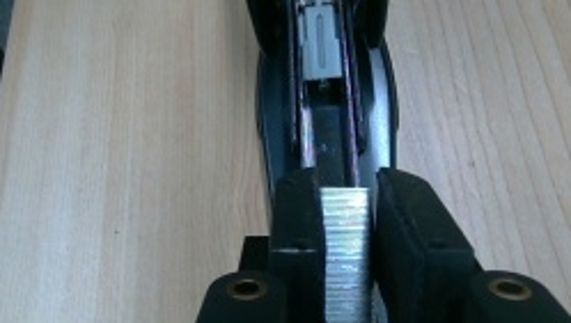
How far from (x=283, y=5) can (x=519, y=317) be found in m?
0.130

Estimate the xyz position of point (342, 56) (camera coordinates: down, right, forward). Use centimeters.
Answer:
(-3.3, 1.8, 15.9)

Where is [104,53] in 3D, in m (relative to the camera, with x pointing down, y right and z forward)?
(-0.048, -0.080, 0.225)

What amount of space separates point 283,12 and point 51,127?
0.112 meters

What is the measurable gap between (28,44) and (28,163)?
6.1 centimetres

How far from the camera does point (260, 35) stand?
6.61 inches

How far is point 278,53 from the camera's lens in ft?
0.563

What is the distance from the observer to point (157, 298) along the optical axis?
17.7cm

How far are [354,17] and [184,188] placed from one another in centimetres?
8.9

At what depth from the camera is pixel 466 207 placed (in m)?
0.177

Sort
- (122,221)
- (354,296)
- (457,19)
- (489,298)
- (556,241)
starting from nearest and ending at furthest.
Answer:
(489,298)
(354,296)
(556,241)
(122,221)
(457,19)

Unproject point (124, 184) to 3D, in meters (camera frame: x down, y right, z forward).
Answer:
(0.009, -0.063, 0.198)

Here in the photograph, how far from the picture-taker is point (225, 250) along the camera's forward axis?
0.595 ft

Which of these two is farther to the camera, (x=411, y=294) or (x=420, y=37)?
(x=420, y=37)

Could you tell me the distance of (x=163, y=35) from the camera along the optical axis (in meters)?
0.226

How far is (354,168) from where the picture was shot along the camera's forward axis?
0.152 m

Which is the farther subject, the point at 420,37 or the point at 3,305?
the point at 420,37

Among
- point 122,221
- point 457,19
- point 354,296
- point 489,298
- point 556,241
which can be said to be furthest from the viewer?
point 457,19

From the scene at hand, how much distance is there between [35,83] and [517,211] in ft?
0.670

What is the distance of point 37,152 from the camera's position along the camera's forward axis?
207 millimetres

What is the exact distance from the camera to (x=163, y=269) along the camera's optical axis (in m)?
0.181

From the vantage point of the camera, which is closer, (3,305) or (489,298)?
(489,298)

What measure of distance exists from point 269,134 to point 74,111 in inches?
3.53
